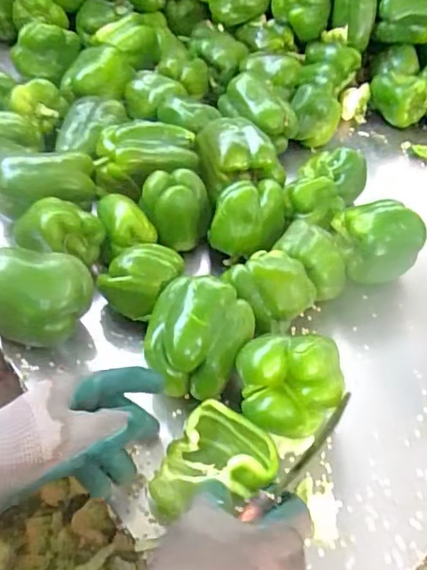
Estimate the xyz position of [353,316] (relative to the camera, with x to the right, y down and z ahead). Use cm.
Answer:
(16.0, 3.6, 60.5)

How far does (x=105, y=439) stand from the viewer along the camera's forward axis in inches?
14.55

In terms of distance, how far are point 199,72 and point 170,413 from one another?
1.797ft

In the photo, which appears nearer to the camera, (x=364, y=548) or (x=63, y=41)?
(x=364, y=548)

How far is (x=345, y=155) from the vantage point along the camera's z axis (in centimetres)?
70.0

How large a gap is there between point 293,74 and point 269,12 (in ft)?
0.52

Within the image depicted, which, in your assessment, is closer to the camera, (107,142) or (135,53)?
(107,142)

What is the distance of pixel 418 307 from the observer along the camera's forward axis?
61.9 cm

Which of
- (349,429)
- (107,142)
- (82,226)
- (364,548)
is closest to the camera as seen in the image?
(364,548)

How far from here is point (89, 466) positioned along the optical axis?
1.433 ft

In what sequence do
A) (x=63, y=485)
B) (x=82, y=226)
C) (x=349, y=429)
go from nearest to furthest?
1. (x=349, y=429)
2. (x=82, y=226)
3. (x=63, y=485)

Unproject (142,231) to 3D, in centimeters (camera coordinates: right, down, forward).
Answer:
(-8.0, -5.9, 59.5)

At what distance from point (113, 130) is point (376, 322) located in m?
0.38

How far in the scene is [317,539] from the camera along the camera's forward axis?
42.6cm

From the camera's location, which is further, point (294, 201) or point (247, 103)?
point (247, 103)

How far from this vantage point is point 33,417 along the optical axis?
14.02 inches

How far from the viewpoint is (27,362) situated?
1.678 ft

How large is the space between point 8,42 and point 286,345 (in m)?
0.77

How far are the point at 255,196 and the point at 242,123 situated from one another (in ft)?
0.41

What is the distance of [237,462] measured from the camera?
1.379 feet

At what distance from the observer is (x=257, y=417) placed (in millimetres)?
433

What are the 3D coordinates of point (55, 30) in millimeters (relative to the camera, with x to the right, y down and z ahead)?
(-236, -380, 808)

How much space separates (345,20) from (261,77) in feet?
0.72
